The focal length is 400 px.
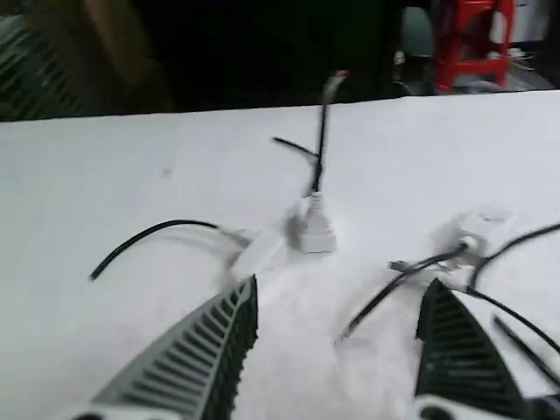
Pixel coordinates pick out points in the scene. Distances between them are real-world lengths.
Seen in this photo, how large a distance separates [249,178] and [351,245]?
0.114m

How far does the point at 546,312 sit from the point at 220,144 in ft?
0.966

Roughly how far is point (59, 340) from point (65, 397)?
0.129 feet

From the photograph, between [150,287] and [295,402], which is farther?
[150,287]

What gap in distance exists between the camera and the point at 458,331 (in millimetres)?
98

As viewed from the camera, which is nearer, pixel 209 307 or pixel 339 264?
pixel 209 307

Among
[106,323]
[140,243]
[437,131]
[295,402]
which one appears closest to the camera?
[295,402]

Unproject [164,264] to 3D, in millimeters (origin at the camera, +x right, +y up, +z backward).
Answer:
(-80, -44, -298)

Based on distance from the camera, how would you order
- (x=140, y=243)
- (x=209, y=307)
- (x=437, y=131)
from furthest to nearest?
(x=437, y=131), (x=140, y=243), (x=209, y=307)

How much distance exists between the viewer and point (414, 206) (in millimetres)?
319

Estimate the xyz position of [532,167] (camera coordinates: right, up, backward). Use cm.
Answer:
(22.4, 3.3, -34.3)

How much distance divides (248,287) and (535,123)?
38.5 centimetres

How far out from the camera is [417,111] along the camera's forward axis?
0.401m

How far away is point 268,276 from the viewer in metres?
0.276

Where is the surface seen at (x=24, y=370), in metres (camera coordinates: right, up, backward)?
(-0.153, -0.102, -0.248)

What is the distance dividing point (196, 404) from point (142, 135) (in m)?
0.362

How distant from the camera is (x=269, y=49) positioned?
23.32 inches

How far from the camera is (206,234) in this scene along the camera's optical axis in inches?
12.51

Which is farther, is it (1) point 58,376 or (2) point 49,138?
(2) point 49,138

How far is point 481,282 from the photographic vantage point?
0.273 metres

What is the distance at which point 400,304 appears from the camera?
10.41 inches

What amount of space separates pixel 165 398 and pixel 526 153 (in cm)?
37.9

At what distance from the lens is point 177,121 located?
41.8cm
